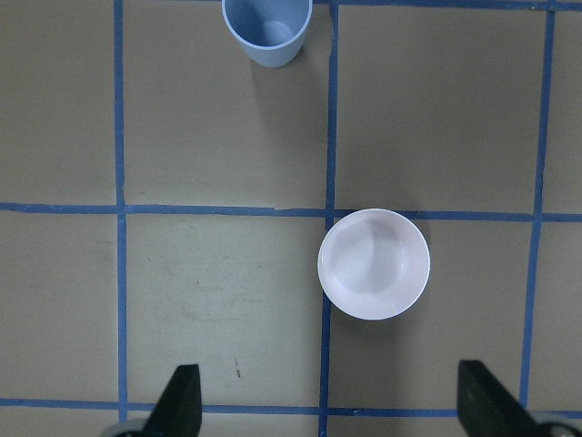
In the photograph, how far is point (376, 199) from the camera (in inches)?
19.03

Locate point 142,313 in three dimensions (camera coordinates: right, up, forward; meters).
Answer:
(-0.180, -0.113, 0.495)

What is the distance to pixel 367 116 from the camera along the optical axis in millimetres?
475

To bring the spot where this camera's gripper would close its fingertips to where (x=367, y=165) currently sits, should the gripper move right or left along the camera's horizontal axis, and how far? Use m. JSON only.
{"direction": "right", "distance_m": 0.071}

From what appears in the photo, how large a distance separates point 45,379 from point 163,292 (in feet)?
0.59

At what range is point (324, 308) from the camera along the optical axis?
0.49 meters

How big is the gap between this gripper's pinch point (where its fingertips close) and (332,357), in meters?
0.36

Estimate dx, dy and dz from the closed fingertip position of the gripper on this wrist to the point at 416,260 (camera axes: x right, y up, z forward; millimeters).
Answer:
(121, 11, 299)

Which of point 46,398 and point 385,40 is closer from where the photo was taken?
point 385,40

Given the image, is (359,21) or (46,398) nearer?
(359,21)

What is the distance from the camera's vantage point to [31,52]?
468 millimetres

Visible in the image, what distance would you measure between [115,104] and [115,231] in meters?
0.14

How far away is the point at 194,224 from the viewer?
485 mm

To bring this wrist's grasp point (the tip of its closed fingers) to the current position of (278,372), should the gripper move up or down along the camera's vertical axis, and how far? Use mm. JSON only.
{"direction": "down", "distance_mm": 126}

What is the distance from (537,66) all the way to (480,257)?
0.22 m

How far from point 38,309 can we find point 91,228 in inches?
4.61

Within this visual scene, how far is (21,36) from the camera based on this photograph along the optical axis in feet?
1.53

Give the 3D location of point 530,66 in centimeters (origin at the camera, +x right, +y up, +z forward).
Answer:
(26.4, 16.9, 46.9)

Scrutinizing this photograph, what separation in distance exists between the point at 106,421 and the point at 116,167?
30.5 cm

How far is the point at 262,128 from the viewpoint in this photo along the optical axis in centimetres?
47.6

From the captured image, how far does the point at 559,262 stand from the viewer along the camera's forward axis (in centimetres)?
49.0

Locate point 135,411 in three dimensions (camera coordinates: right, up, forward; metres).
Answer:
(-0.193, -0.234, 0.506)

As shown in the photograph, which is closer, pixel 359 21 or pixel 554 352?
pixel 359 21

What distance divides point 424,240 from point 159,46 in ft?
1.18

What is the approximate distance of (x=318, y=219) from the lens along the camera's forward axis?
48.5 centimetres
